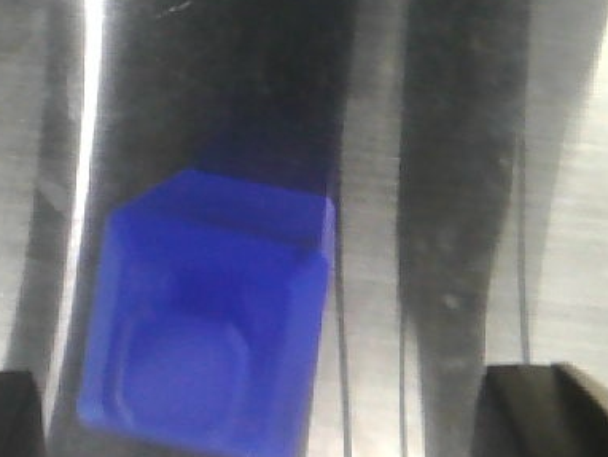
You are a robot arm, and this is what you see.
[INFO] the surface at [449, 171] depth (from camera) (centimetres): 21.8
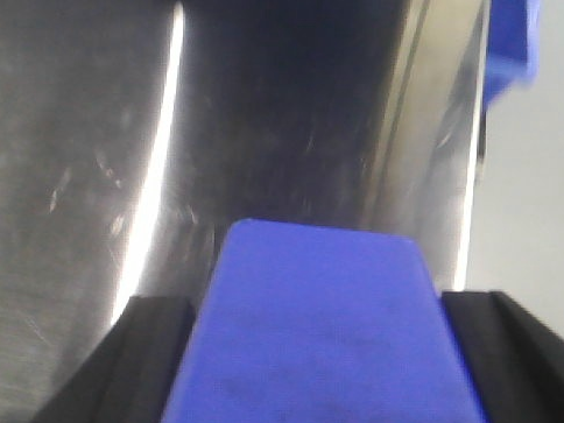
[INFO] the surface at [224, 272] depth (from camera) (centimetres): 10.6
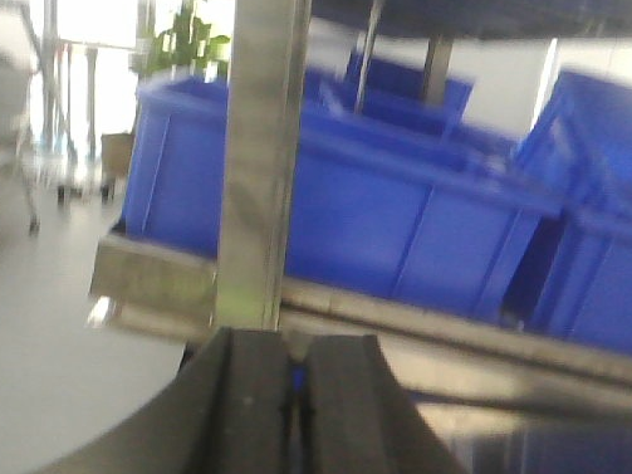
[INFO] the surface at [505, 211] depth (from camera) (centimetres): 68.8
